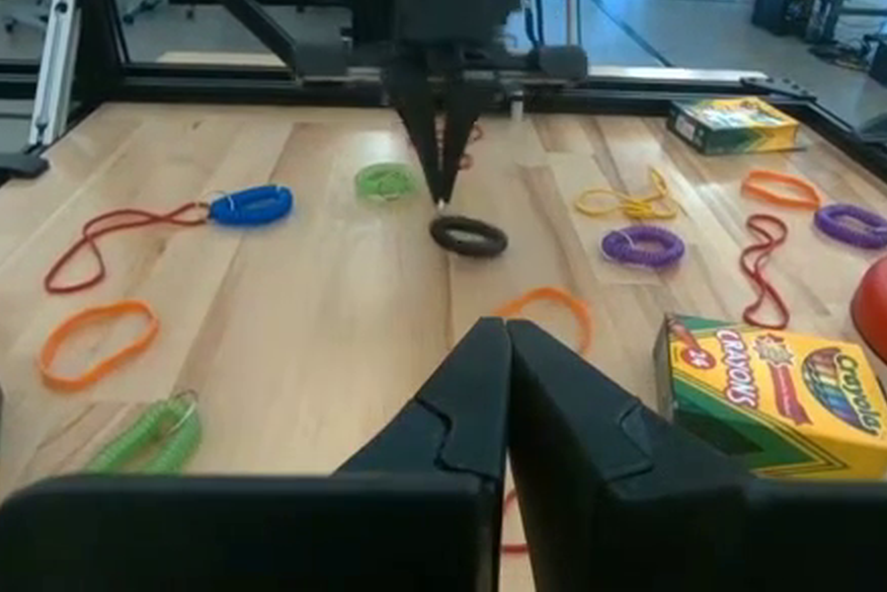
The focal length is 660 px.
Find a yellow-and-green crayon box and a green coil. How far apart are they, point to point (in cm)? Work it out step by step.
Yellow-and-green crayon box: at (721, 124), depth ≈ 60.3 cm
Green coil: at (383, 179), depth ≈ 52.1 cm
Gap across the image ≈ 30.7 cm
Depth gap = 60.3 - 52.1 = 8.2 cm
Distance = √(gap across the image² + depth gap²) = √(30.7² + 8.2²) = 31.8 cm
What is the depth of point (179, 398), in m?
0.306
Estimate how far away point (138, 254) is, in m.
0.419
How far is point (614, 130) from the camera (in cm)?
64.7
